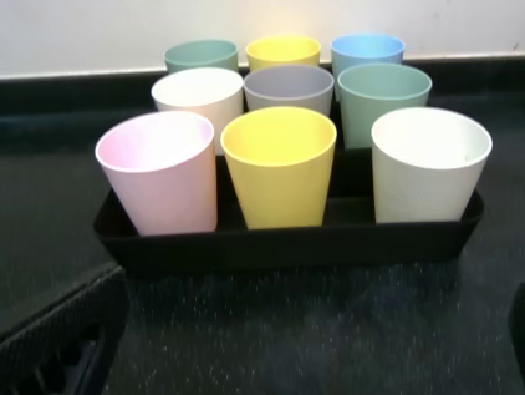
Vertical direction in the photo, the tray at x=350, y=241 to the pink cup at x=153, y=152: up.
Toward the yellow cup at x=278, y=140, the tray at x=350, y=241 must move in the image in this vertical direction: up.
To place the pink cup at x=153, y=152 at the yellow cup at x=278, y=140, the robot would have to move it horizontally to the right in the image.
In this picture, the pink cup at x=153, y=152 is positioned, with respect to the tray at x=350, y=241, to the left.
